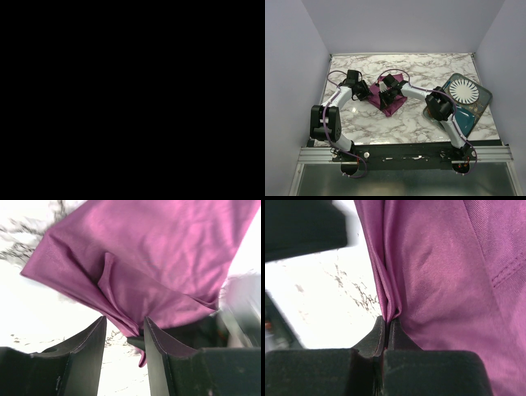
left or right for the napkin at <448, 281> right
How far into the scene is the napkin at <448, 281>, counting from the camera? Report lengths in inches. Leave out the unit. 4.5
